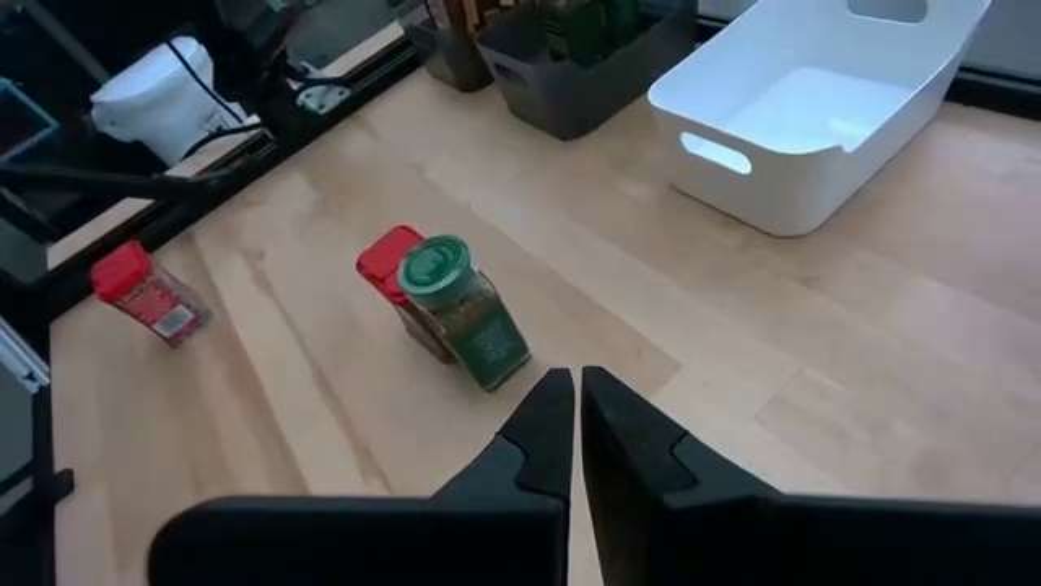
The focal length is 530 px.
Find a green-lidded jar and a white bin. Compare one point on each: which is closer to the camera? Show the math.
Green-lidded jar: at (446, 285), depth ≈ 28.7 cm
White bin: at (807, 91), depth ≈ 44.6 cm
Comparison: 28.7 < 44.6
Closer to the camera: green-lidded jar
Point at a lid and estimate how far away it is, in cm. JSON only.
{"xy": [121, 269], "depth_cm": 45.7}
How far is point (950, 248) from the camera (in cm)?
32.5
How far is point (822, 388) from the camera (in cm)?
29.8
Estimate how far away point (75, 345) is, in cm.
55.5
